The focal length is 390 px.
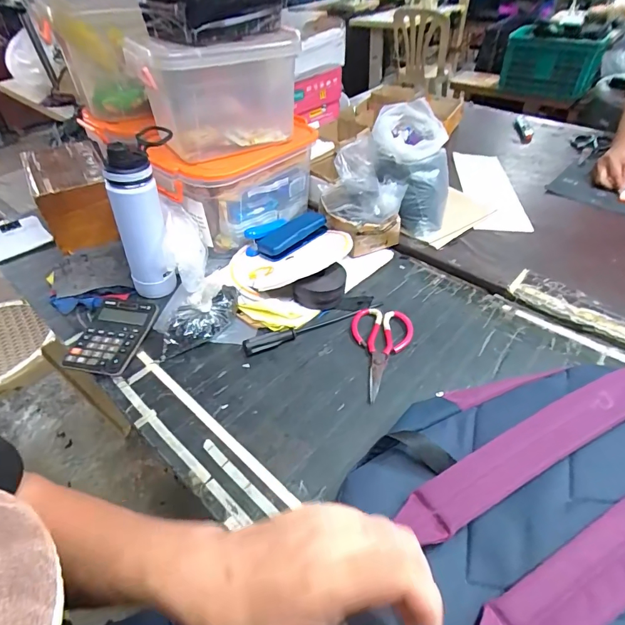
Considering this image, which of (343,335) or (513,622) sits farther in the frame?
(343,335)

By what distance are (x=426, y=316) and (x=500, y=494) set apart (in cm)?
36.5

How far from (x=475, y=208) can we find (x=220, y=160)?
58.3 centimetres

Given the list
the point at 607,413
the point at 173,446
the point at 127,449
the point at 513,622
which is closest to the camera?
the point at 513,622

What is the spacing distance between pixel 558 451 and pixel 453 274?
17.63 inches

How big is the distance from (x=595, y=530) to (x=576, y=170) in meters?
1.00

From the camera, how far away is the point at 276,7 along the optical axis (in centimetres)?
66.2

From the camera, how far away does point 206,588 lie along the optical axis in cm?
23.2

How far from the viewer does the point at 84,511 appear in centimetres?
31.7

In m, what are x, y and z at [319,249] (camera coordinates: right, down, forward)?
(0.014, -0.125, 0.783)

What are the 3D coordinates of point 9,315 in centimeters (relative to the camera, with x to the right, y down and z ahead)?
(-96.8, 0.9, 125.7)

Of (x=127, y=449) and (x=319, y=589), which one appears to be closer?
(x=319, y=589)

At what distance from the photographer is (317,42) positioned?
3.165 ft

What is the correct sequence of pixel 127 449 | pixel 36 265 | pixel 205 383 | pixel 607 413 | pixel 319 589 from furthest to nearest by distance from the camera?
1. pixel 127 449
2. pixel 36 265
3. pixel 205 383
4. pixel 607 413
5. pixel 319 589

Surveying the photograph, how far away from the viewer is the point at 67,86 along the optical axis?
166.6 centimetres

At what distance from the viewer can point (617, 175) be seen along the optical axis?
0.96 metres

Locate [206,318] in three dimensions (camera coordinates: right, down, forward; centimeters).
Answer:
(-17.5, 1.0, 65.3)

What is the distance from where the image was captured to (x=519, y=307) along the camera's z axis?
722mm

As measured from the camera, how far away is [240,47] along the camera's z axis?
62.9 centimetres

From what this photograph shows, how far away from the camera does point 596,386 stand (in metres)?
0.48

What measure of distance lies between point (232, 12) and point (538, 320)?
2.372 ft

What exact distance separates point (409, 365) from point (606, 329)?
13.37 inches

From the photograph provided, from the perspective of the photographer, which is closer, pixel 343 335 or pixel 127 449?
pixel 343 335
